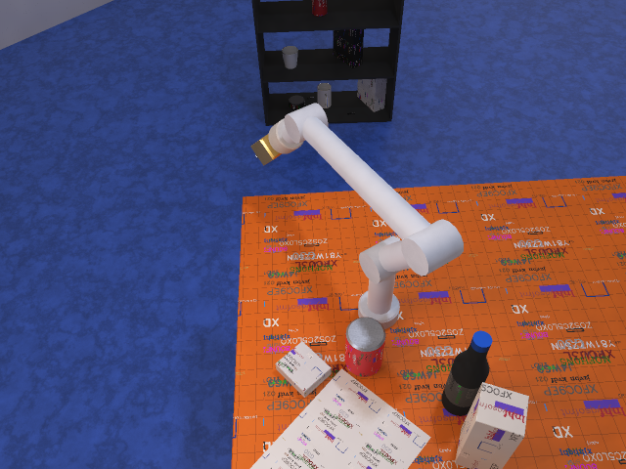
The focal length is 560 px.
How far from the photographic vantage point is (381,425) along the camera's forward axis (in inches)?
40.99

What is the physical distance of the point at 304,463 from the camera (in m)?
0.999

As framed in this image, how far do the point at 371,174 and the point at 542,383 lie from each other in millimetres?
526

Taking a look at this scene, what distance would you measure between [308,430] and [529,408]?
416mm

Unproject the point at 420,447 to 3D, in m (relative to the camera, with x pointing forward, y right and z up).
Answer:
(1.013, 0.193, -0.385)

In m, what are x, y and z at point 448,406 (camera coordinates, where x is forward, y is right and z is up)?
(1.045, 0.251, -0.321)

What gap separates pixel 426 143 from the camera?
108.13 inches

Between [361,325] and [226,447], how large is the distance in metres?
0.981

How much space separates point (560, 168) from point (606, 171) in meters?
0.201

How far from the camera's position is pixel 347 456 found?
1005 millimetres

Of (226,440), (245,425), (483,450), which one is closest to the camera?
(483,450)

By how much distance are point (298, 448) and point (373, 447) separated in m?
0.135

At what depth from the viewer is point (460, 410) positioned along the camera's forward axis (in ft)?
3.389

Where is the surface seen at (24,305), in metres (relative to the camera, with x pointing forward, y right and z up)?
(2.178, -1.133, -0.279)

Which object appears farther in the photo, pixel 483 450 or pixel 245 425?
pixel 245 425

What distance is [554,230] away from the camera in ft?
4.396

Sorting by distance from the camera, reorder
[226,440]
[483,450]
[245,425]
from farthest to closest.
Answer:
[226,440] > [245,425] > [483,450]

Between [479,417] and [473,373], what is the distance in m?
0.096

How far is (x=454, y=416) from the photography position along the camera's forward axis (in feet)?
3.443

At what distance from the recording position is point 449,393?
3.329ft

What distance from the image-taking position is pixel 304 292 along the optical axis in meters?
1.239
